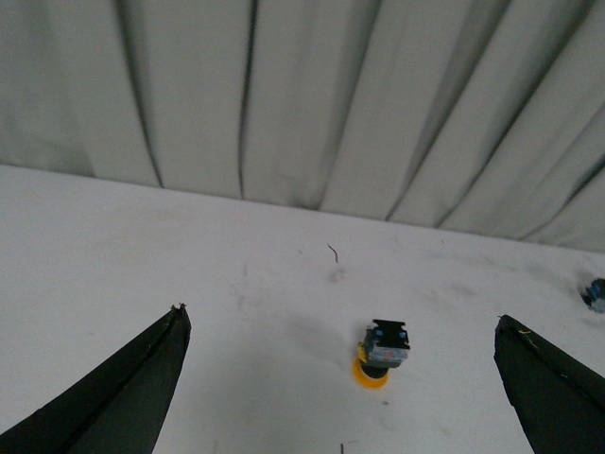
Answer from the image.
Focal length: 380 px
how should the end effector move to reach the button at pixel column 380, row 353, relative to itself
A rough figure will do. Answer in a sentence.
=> The three-part move needed to put the fingertips on the button at pixel column 380, row 353 is 6 cm right, 20 cm down and 16 cm forward.
